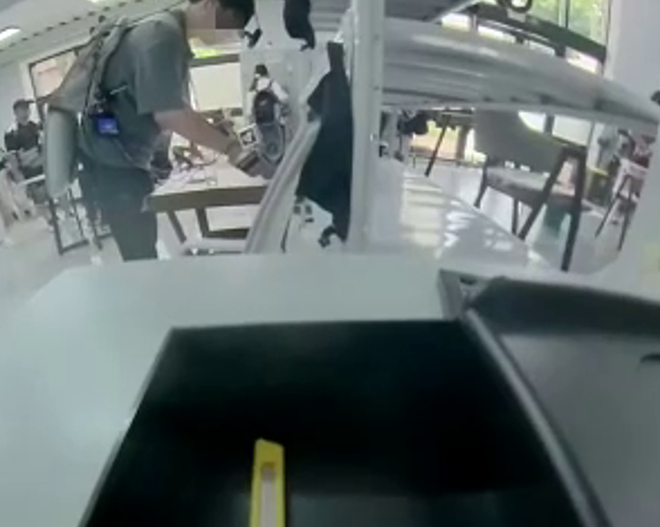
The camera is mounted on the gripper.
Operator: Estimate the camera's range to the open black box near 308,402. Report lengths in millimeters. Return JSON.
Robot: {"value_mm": 145}
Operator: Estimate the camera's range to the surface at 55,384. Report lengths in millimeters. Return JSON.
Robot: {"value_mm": 171}
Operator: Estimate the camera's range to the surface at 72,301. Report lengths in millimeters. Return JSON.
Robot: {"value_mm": 273}
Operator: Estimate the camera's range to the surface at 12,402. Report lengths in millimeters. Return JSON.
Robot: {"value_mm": 151}
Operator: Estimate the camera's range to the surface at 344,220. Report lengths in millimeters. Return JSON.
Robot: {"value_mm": 513}
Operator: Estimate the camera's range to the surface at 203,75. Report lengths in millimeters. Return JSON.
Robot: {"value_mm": 3519}
